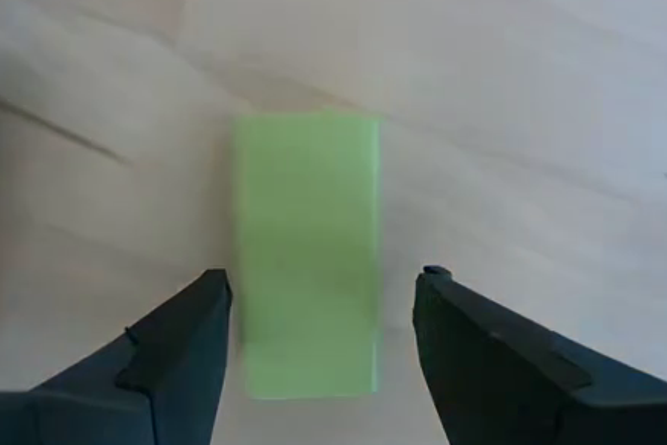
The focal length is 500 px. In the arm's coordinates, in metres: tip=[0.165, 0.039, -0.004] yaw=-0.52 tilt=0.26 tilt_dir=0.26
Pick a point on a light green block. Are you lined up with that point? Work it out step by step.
Light green block: at (306, 252)
Where the gripper would land: (312, 294)
Error right in the image ≈ -0.003 m
Error up in the image ≈ 0.011 m
Image right, in the arm's axes = (cos(yaw), sin(yaw)) = (cos(-0.52), sin(-0.52)) = (0.868, -0.497)
Image up, in the arm's axes = (-sin(yaw), cos(yaw)) = (0.497, 0.868)
Move = error right × image right + error up × image up = -0.003 × (0.868, -0.497) + 0.011 × (0.497, 0.868) = (0.003, 0.011) m
New position = tip + move = (0.165, 0.039) + (0.003, 0.011) = (0.168, 0.050) m
Length of the move = √(0.003² + 0.011²) = 0.011 m
Lined up (within 0.02 m)? 0.011 < 0.02, so yes
